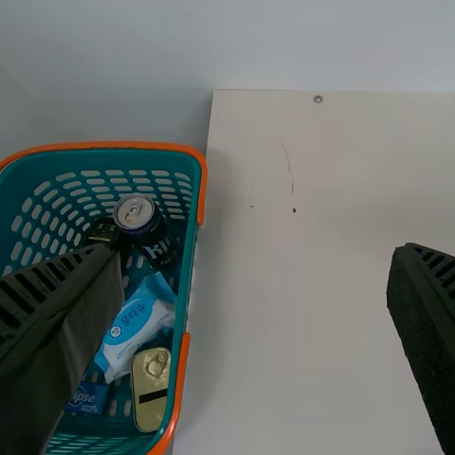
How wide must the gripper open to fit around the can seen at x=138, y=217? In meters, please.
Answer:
0.049 meters
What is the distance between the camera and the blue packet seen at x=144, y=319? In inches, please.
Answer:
20.3 inches
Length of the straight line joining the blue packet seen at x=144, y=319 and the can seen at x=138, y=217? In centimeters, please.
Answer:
14.7 centimeters
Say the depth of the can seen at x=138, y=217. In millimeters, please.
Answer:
484 millimeters
